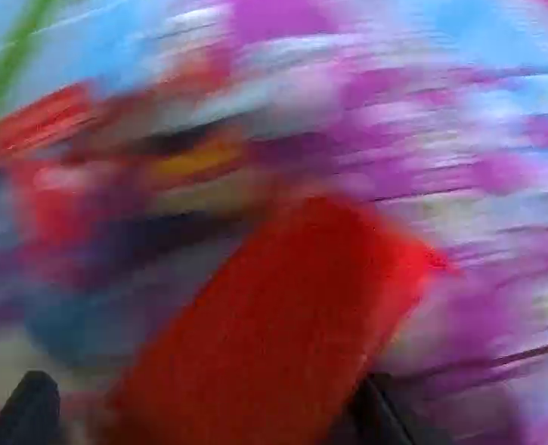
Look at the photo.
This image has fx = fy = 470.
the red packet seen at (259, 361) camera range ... 0.11 m
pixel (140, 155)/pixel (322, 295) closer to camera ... Pixel (322, 295)
